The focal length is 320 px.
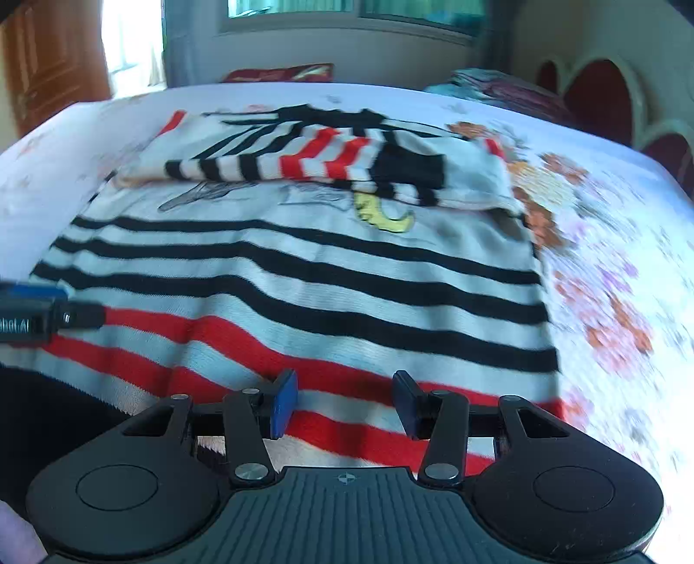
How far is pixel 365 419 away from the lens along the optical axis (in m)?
0.15

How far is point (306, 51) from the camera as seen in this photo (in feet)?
4.93

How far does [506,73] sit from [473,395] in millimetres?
2108

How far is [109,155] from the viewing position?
36.5cm

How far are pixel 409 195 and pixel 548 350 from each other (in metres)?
0.18

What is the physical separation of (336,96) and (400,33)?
1.52 meters

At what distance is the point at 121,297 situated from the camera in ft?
0.62

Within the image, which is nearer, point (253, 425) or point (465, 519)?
point (465, 519)

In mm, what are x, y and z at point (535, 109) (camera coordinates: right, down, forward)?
(666, -678, 856)

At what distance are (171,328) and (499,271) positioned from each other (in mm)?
232

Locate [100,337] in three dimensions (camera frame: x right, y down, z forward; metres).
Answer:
(-0.162, 0.024, 0.166)

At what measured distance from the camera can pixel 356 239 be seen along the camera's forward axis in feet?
0.79

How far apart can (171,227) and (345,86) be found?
0.52 meters

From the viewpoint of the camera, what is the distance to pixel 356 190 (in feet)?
0.94

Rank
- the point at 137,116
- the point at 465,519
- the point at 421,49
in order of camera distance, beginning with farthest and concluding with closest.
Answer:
1. the point at 421,49
2. the point at 137,116
3. the point at 465,519

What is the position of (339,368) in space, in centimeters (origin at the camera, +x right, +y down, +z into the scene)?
(-0.4, 3.6, 16.9)

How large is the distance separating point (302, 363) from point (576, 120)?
1407 mm

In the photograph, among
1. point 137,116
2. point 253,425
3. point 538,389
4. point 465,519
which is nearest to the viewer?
point 465,519

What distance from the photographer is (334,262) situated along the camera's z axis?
223mm

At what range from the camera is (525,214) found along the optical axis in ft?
0.85

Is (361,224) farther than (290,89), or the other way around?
(290,89)

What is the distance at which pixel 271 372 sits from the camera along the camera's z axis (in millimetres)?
163
